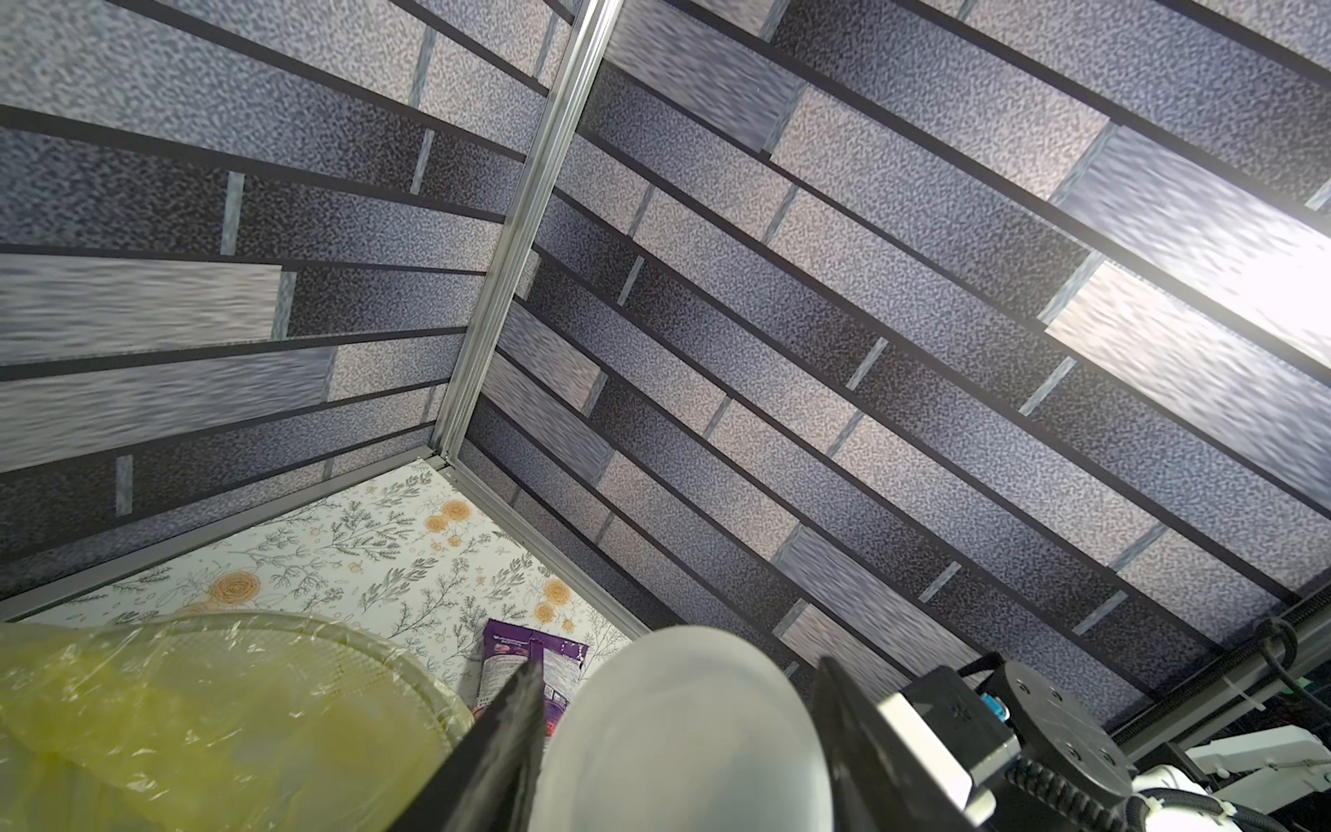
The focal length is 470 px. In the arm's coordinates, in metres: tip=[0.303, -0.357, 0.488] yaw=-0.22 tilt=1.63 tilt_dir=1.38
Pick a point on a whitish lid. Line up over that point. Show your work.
Whitish lid: pixel (685, 734)
Where the gripper would land: (673, 677)
Offset right in the picture ≈ 0.002 m
Offset up in the picture ≈ -0.013 m
Picture right, in the arm's axes = (cos(yaw), sin(yaw)) = (cos(-0.22), sin(-0.22)) = (0.976, -0.218)
Picture up, in the arm's axes = (-sin(yaw), cos(yaw)) = (0.218, 0.976)
Move = offset right * picture right + offset up * picture up = 0.002 * (0.976, -0.218) + (-0.013) * (0.218, 0.976) = (-0.001, -0.013) m
Goal = tip + move = (0.303, -0.357) + (-0.001, -0.013) = (0.302, -0.370) m
Length of the move = sqrt((-0.001)^2 + (-0.013)^2) = 0.013 m
Lined up before moving (within 0.02 m)? 0.013 < 0.02, so yes
